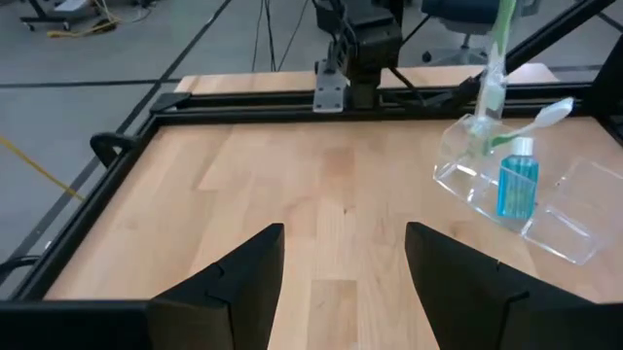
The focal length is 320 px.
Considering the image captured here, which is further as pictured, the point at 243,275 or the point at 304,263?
the point at 304,263

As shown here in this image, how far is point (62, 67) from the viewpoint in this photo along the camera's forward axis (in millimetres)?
2816

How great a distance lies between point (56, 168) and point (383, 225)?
7.024ft

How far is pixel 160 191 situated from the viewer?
0.45m

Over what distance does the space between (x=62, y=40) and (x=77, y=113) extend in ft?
5.70

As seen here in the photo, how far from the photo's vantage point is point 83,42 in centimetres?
322.1

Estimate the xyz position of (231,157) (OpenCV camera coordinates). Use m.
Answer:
(-0.129, -0.031, 0.489)

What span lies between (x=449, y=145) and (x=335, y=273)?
0.27 meters

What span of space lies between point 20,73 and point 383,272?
379.5 cm

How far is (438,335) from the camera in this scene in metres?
0.09

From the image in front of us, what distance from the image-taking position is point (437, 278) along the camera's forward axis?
8.3 cm

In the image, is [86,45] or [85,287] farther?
[86,45]

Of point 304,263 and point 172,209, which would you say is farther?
point 172,209

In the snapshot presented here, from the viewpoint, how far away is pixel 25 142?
203.2 cm

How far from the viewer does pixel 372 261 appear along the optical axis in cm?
35.0

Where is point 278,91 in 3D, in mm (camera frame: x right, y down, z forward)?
(-65, -158, 578)

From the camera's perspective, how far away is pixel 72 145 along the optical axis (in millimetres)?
1973

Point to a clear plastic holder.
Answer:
[511, 198]
